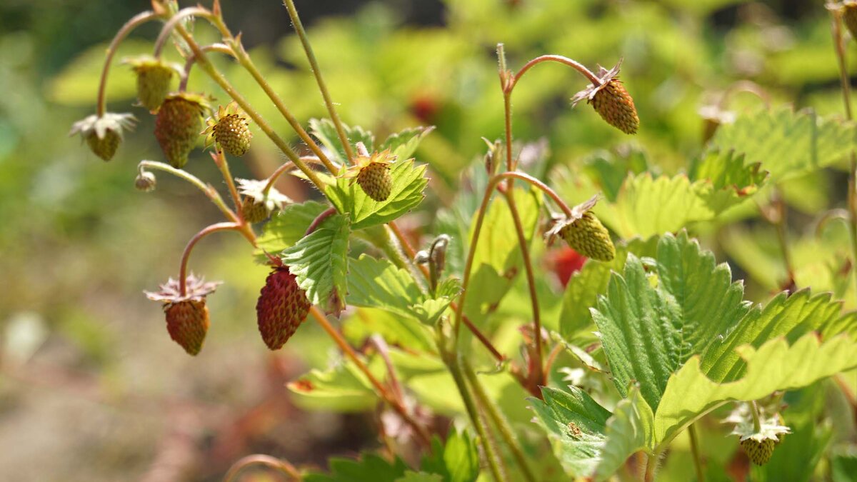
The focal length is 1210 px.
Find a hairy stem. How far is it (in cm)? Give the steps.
Position in the image: (533, 293)
Edges: (510, 178), (541, 384)
Span in pixels = sqrt((541 - 510)^2 + (384 - 178)^2) = 208 px
Actual span: about 4.0 cm
Distance from the camera = focal length * actual span / span in pixels = 1210 * 4.0 / 208 = 23.3 cm
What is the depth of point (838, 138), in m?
0.260
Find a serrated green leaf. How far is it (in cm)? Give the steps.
Position in the image: (664, 315)
Edges: (613, 376), (712, 255)
Span in pixels = sqrt((712 - 613)^2 + (376 - 255)^2) = 156 px
Actual span: about 2.8 cm
Distance from the camera = focal length * actual span / span in pixels = 1210 * 2.8 / 156 = 21.7 cm
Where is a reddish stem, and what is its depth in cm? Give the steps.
Position in the image: (191, 248)
Edges: (179, 289), (220, 223)
Span in pixels = sqrt((220 - 179)^2 + (289 - 223)^2) = 78 px
Actual span: about 1.4 cm
Distance from the camera = focal length * actual span / span in pixels = 1210 * 1.4 / 78 = 21.7 cm
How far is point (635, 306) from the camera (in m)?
0.216
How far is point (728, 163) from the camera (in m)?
0.248
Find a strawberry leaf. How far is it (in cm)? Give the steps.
Position in the image: (386, 208)
Edges: (337, 208), (428, 182)
Span in pixels = sqrt((428 - 337)^2 + (208 - 182)^2) = 95 px
Actual span: about 1.6 cm
Distance from the camera = focal length * actual span / span in pixels = 1210 * 1.6 / 95 = 20.4 cm
